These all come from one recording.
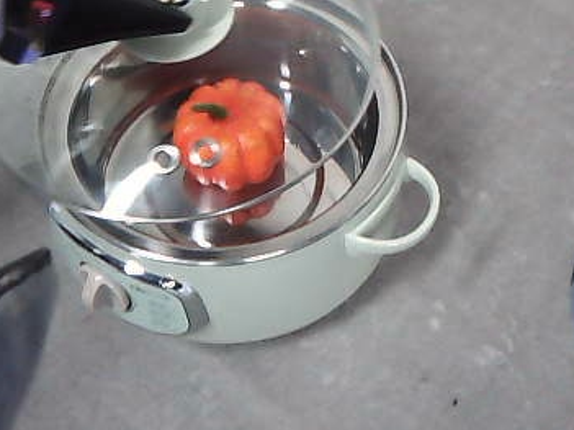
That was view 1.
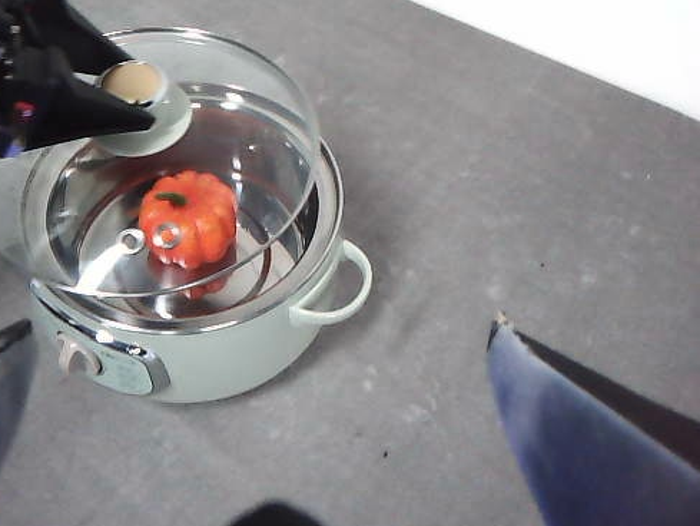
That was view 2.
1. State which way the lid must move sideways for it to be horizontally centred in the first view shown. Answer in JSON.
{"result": "right"}
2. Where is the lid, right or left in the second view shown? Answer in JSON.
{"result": "left"}
